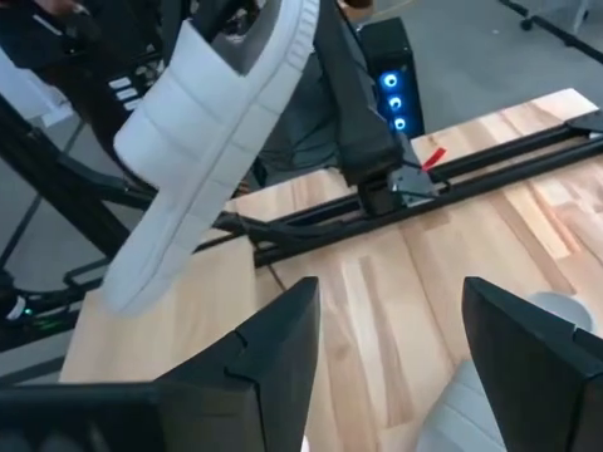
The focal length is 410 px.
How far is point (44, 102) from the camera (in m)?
3.220
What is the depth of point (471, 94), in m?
2.309
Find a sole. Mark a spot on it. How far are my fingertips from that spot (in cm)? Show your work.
Where the fingertips would meet: pixel (401, 292), depth ≈ 10.9 cm
Sole: pixel (192, 137), depth ≈ 20.5 cm
Forward = object depth - fingertip depth = 20.5 - 10.9 = 9.6 cm
Right of the fingertips ≈ -9.6 cm
Down from the fingertips ≈ -6.2 cm
Distance = sqrt(forward^2 + right^2 + down^2) = sqrt(9.6^2 + (-9.6)^2 + (-6.2)^2) = 14.9 cm
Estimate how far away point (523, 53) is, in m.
2.494
